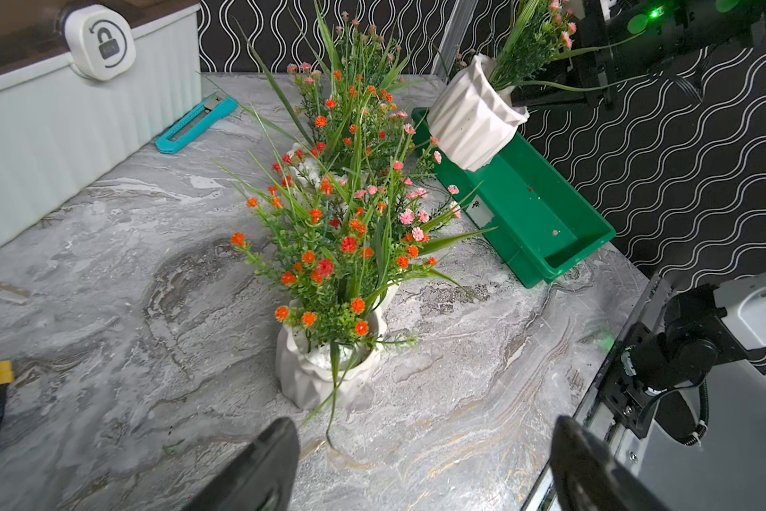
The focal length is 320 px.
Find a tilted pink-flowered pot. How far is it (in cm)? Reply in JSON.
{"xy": [473, 120], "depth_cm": 32.1}
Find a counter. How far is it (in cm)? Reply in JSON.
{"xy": [127, 334], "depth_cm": 26.7}
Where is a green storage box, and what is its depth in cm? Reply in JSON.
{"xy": [559, 220], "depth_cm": 66.1}
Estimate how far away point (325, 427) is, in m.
0.286
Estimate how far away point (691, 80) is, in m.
0.556
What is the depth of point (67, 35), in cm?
24.7
